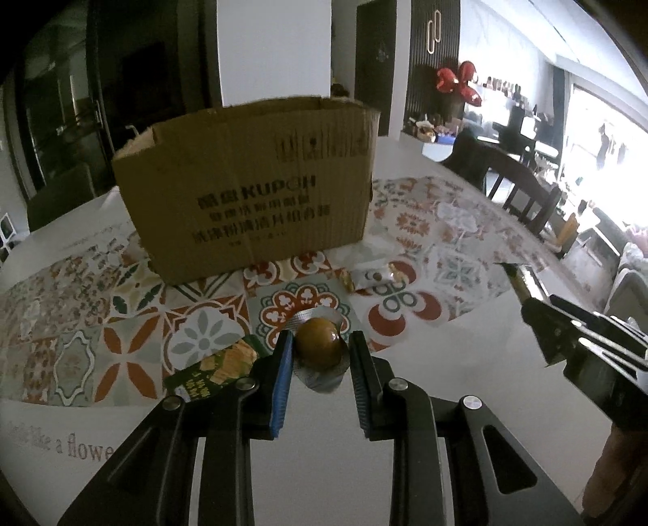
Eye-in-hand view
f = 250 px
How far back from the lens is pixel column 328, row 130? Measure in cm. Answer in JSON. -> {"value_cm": 17.7}
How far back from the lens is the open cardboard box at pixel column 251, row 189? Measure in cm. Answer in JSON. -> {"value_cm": 19.4}
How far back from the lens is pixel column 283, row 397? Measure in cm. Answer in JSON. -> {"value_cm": 8.5}
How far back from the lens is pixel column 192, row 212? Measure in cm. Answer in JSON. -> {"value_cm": 18.7}
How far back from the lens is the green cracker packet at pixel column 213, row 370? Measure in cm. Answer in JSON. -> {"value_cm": 16.4}
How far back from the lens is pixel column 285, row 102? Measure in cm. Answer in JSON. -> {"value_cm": 26.2}
